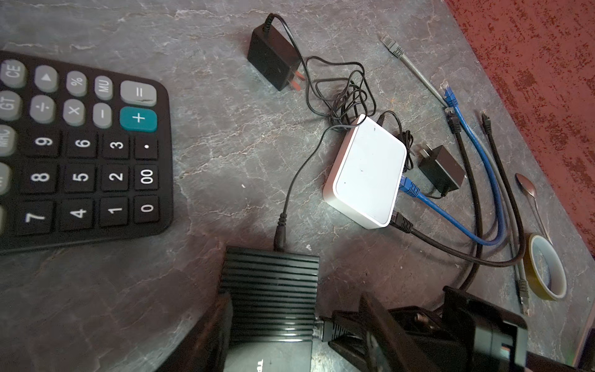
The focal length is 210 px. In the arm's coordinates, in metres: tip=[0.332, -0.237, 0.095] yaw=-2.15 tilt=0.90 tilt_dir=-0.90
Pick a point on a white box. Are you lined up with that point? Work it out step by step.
White box: pixel (360, 190)
Spot straight below the gripper: (263, 294)
Error right in the picture: about 0.095 m
Error up in the picture: about 0.083 m
Picture right, in the arm's axes = (cos(yaw), sin(yaw)) = (cos(-2.15), sin(-2.15)) = (-0.547, -0.837)
Picture up, in the arm's axes = (-sin(yaw), cos(yaw)) = (0.837, -0.547)
Move = error right * picture right + error up * picture up = 0.095 * (-0.547, -0.837) + 0.083 * (0.837, -0.547) = (0.018, -0.125) m
New position = tip + move = (0.332, -0.237) + (0.018, -0.125) = (0.350, -0.362) m
Distance to move = sqrt(0.018^2 + (-0.125)^2) = 0.126 m
Lined up (within 0.02 m)? 0.126 >= 0.02, so no
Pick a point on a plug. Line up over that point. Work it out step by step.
Plug: pixel (273, 57)
Spot straight below the gripper: (263, 294)
Error right in the picture: about -0.001 m
Error up in the picture: about 0.199 m
Picture right, in the arm's axes = (cos(yaw), sin(yaw)) = (cos(-2.15), sin(-2.15)) = (-0.547, -0.837)
Picture up, in the arm's axes = (-sin(yaw), cos(yaw)) = (0.837, -0.547)
Move = error right * picture right + error up * picture up = -0.001 * (-0.547, -0.837) + 0.199 * (0.837, -0.547) = (0.167, -0.108) m
New position = tip + move = (0.332, -0.237) + (0.167, -0.108) = (0.499, -0.345) m
Distance to move = sqrt(0.167^2 + (-0.108)^2) = 0.199 m
Lined up before moving (within 0.02 m)? 0.199 >= 0.02, so no
